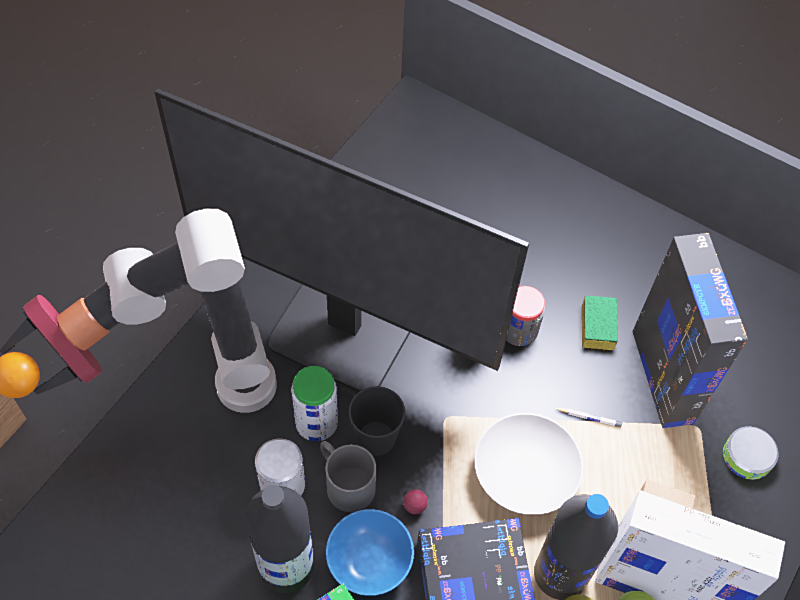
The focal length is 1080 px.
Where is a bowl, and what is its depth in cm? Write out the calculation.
Pixel: (370, 552)
Endpoints: (339, 582), (400, 521)
Apparent size = √((400 - 339)² + (582 - 521)²) = 86 px
Real size ≈ 13.4 cm
Distance from the camera = focal length × real size / apparent size = 1080 × 13.4 / 86 = 168.3 cm
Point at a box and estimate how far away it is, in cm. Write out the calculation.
Pixel: (688, 330)
Endpoints: (665, 256), (709, 399)
Apparent size = √((709 - 665)² + (399 - 256)²) = 150 px
Real size ≈ 24.6 cm
Distance from the camera = focal length × real size / apparent size = 1080 × 24.6 / 150 = 177.1 cm
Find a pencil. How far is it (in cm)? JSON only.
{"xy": [591, 417], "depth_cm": 185.7}
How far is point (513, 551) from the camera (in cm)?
168.2
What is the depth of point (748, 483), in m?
1.81
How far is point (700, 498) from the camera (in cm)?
179.7
